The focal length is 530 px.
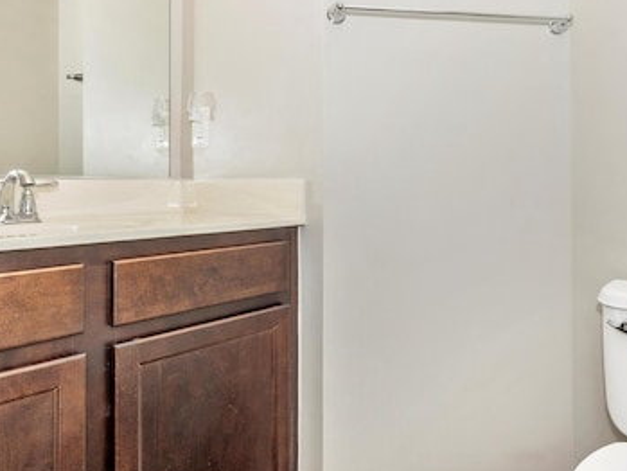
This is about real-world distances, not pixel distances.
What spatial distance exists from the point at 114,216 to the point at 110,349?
0.64m

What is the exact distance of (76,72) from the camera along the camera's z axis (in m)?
1.67

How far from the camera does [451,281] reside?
1406 millimetres

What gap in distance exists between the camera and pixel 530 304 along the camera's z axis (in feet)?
4.71

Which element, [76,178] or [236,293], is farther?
[76,178]

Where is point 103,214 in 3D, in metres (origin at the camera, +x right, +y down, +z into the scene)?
(-0.61, -0.07, 1.69)

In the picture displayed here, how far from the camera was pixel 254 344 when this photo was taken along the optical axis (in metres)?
1.36

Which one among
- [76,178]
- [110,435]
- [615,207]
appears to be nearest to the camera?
[110,435]

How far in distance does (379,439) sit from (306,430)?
7.7 inches

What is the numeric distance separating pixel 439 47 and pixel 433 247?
1.75 ft

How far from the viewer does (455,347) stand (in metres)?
1.42

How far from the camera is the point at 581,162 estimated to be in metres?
1.41

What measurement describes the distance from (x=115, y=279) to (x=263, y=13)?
2.85 ft

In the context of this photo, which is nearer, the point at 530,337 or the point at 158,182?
the point at 530,337

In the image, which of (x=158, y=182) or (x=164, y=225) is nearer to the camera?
(x=164, y=225)

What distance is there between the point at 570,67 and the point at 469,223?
21.6 inches

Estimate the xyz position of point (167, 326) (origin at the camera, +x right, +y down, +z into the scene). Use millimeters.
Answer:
(-298, 189, 1203)

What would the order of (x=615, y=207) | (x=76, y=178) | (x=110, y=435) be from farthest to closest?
(x=76, y=178), (x=615, y=207), (x=110, y=435)

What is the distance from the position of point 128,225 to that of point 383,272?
2.02 ft

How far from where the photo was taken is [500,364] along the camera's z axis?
1439 mm

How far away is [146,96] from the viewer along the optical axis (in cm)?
182

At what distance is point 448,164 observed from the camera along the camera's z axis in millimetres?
1378

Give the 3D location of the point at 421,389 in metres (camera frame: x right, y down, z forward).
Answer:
(0.30, 0.41, 1.42)
